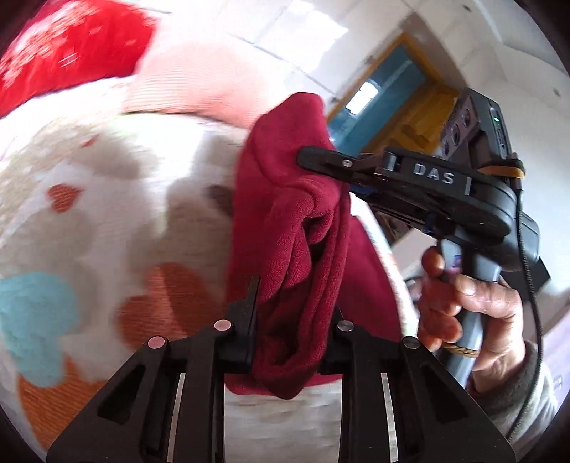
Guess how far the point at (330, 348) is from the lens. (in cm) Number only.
7.2

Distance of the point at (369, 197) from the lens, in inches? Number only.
5.6

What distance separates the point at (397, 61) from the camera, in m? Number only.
1.891

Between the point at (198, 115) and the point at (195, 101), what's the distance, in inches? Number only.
1.8

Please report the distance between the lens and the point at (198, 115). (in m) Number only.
0.327

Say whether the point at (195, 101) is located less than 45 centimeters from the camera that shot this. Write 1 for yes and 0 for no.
1

